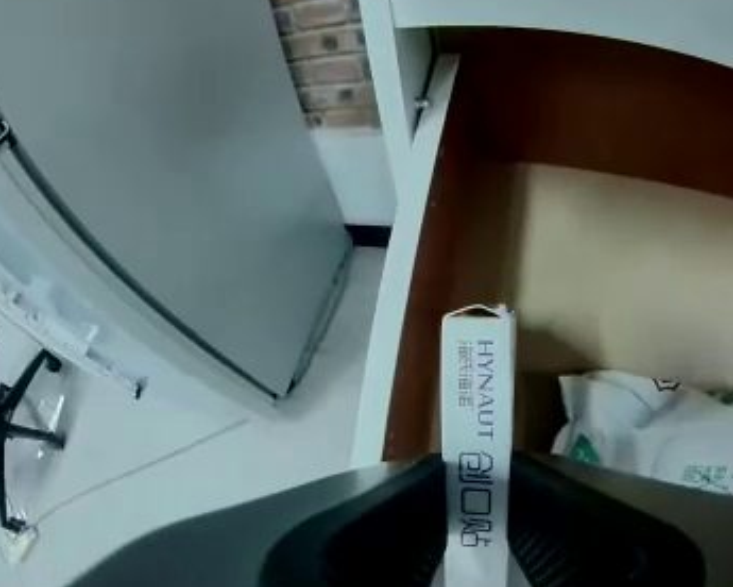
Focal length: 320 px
Give a pixel on the open drawer, and its distance along the optical axis in meters. Answer: (634, 262), 0.174 m
Between point (349, 220) and point (319, 458), what's the distance (meters)? Answer: ~0.643 m
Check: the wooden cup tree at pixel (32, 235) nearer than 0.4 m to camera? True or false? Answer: not in view
Locate a slim white box and estimate the distance from the camera (meters). Answer: (476, 466), 0.088 m
how far apart point (544, 256) and point (379, 56)
I need it in meters. Answer: ~0.162 m
